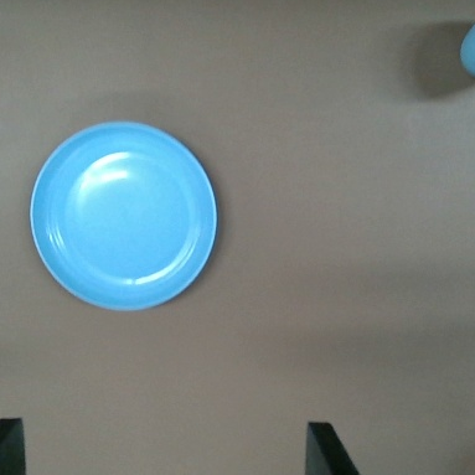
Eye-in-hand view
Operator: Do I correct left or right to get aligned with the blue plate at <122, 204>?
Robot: left
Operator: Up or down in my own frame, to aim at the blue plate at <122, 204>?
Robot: up
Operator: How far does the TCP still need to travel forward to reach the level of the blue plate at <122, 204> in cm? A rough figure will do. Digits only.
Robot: 37
